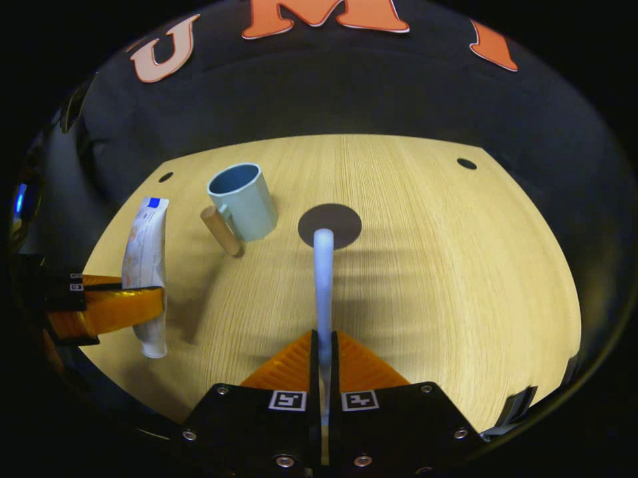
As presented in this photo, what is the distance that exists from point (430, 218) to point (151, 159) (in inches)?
38.96

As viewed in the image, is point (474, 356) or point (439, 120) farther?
point (439, 120)

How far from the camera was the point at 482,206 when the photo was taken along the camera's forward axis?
29.2cm

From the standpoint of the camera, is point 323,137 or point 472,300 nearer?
point 472,300

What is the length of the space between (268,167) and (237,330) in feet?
1.183

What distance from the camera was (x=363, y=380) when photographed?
7.7 cm

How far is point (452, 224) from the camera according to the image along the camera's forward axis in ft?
0.890

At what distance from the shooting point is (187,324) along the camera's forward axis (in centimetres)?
20.6

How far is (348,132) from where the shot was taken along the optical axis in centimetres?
51.1

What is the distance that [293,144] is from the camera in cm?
50.0

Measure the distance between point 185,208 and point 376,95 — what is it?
51.2cm

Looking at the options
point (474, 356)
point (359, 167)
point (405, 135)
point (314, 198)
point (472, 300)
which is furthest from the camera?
point (405, 135)

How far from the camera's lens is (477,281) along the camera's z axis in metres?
0.207

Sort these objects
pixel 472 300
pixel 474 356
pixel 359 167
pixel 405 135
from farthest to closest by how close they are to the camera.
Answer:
1. pixel 405 135
2. pixel 359 167
3. pixel 472 300
4. pixel 474 356

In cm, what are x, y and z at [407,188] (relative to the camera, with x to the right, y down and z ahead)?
(14.9, -9.9, 33.3)

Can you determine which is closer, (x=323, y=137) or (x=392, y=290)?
(x=392, y=290)

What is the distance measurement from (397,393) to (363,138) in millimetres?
572

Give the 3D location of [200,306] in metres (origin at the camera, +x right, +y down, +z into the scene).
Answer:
(-0.146, 0.093, 0.222)

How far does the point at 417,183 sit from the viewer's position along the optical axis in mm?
340

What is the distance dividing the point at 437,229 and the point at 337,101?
0.419 metres

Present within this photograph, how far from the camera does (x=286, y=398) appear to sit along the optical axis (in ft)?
0.196

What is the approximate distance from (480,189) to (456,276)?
0.249 metres

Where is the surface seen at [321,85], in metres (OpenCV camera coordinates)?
(0.004, -0.415, 0.382)
